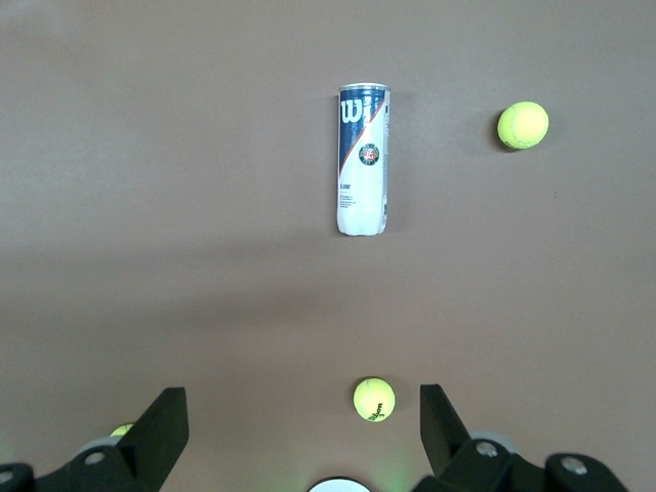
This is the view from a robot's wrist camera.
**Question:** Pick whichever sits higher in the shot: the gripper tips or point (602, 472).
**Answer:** The gripper tips.

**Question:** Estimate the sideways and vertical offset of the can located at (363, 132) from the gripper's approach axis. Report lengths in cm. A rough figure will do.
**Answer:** Right by 6 centimeters; up by 17 centimeters.

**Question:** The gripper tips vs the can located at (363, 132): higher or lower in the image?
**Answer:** Lower.

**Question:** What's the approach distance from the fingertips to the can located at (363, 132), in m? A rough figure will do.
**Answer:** 0.40 meters.

